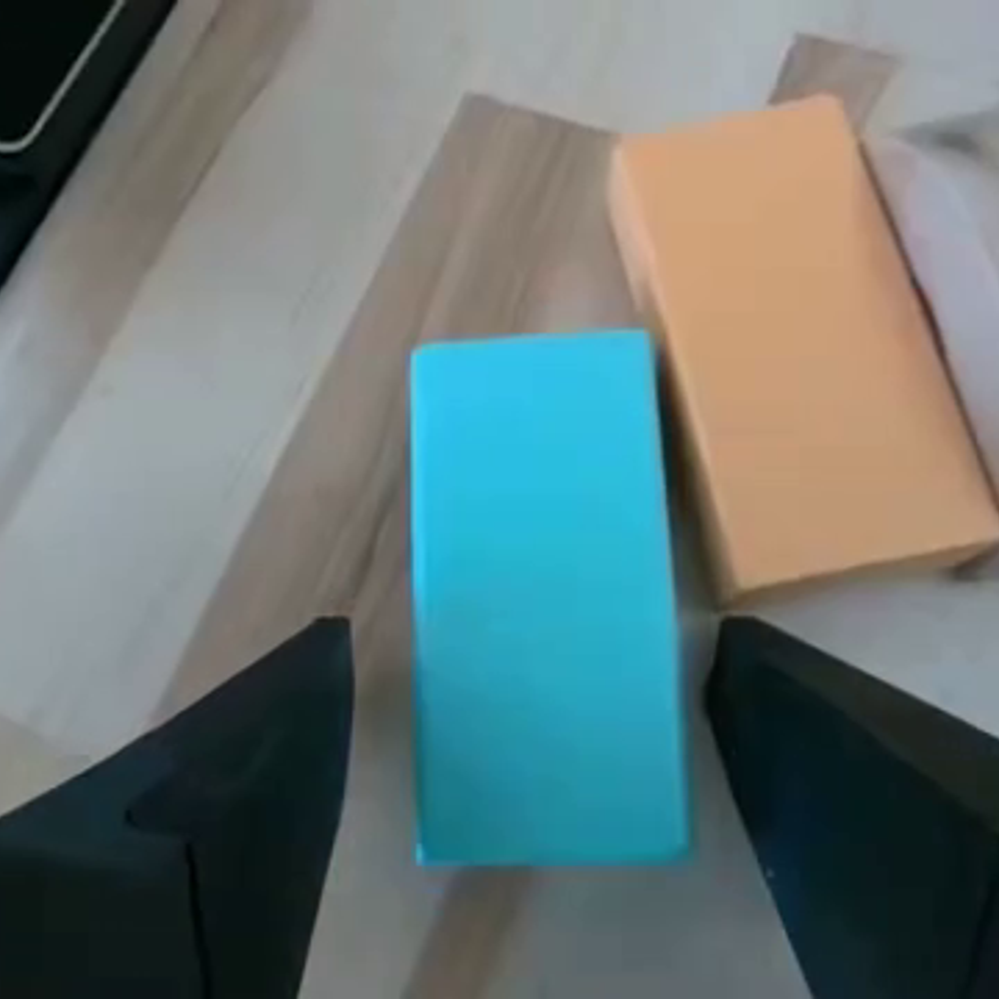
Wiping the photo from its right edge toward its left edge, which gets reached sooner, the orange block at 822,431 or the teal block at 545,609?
the orange block

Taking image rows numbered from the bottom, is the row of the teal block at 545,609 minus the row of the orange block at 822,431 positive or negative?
negative

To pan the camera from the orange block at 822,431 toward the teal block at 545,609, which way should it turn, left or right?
left

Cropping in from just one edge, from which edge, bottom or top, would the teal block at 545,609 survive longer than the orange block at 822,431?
top

